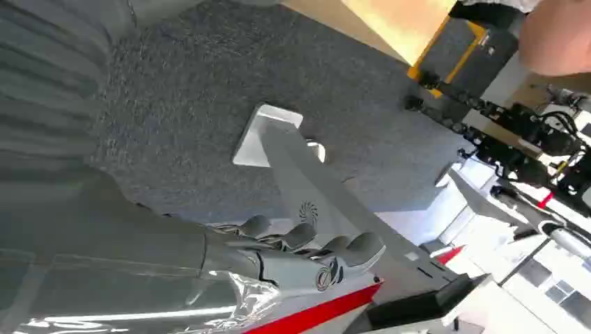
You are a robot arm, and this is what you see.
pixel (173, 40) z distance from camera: 96.8 centimetres
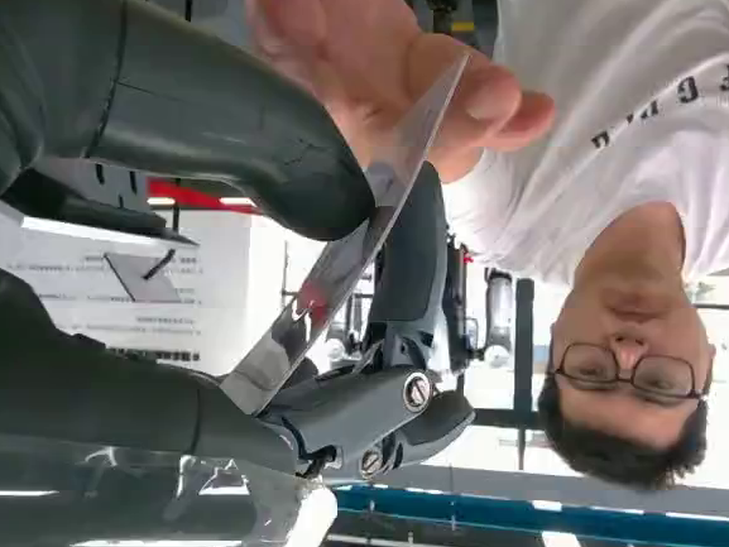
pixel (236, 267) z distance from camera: 514.1 centimetres
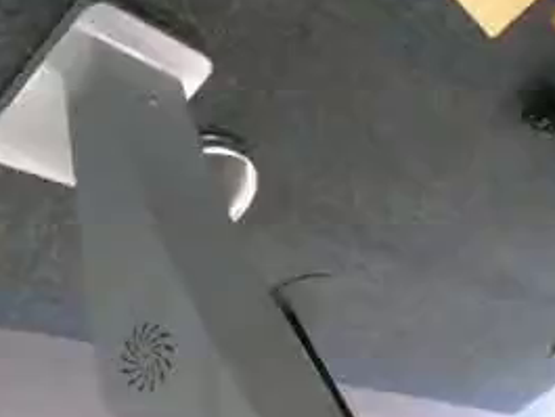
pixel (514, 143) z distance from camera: 218.3 centimetres
